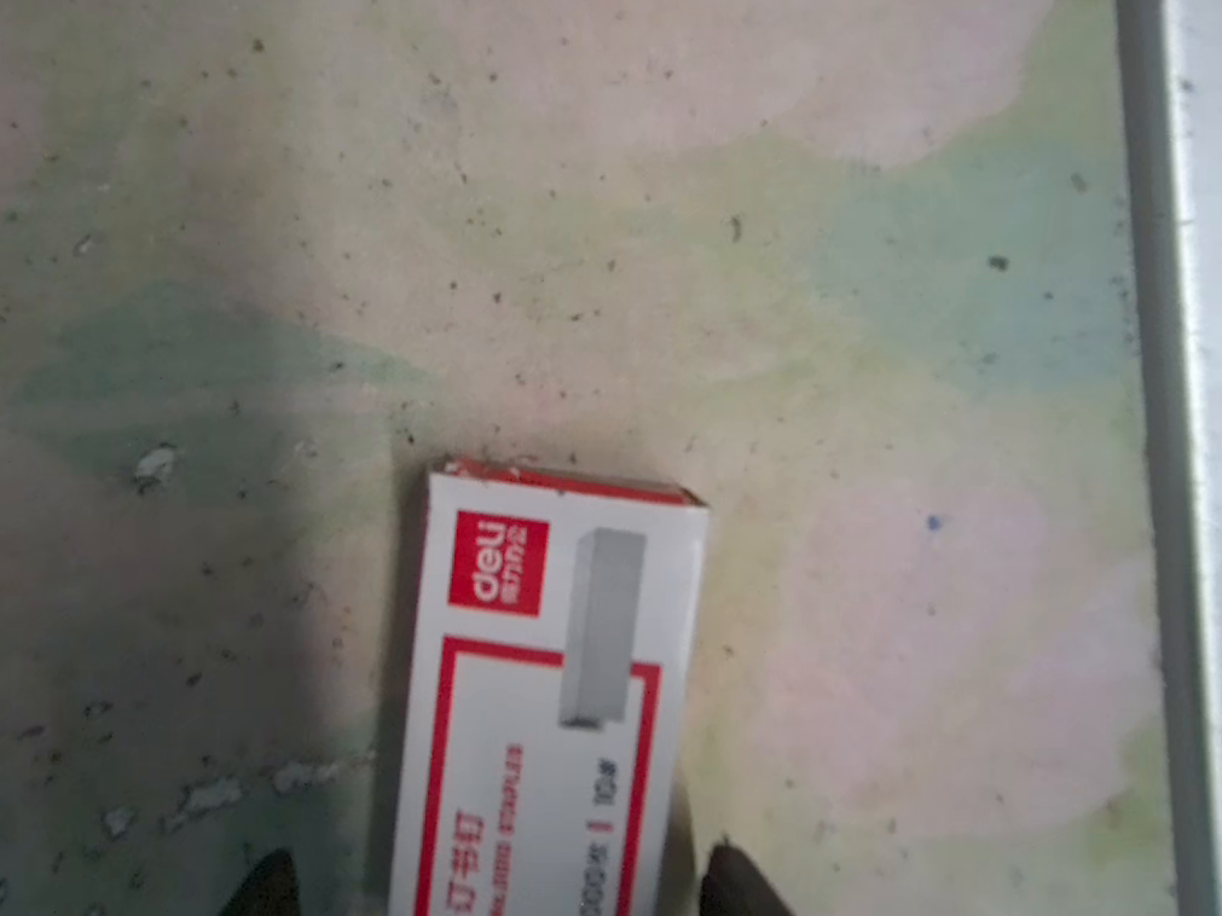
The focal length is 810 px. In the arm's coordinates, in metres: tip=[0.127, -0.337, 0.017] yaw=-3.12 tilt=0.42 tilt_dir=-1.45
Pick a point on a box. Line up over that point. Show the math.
Box: at (545, 729)
Where the gripper would land: (488, 886)
Gap right in the image: about 0.006 m
Gap up in the image: about 0.019 m
Image right, in the arm's axes = (cos(yaw), sin(yaw)) = (cos(-3.12), sin(-3.12)) = (-1.000, -0.022)
Image up, in the arm's axes = (-sin(yaw), cos(yaw)) = (0.022, -1.000)
Move = gap right * image right + gap up * image up = 0.006 * (-1.000, -0.022) + 0.019 * (0.022, -1.000) = (-0.006, -0.019) m
New position = tip + move = (0.127, -0.337) + (-0.006, -0.019) = (0.121, -0.356) m
Length of the move = sqrt((-0.006)^2 + (-0.019)^2) = 0.01992 m
Already lined up (within 0.02 m)? 0.01992 < 0.02, so yes
